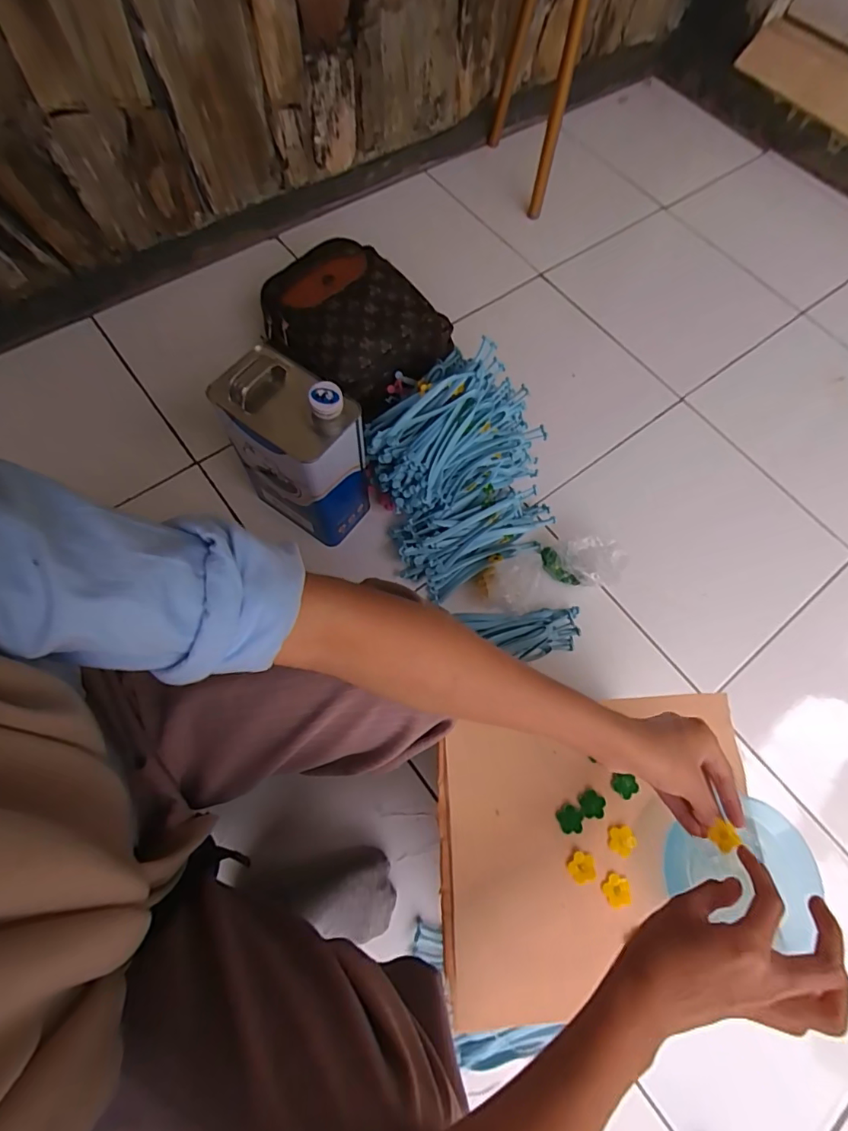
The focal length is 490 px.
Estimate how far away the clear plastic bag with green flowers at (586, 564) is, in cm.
75.9
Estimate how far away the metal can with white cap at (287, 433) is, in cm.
66.8
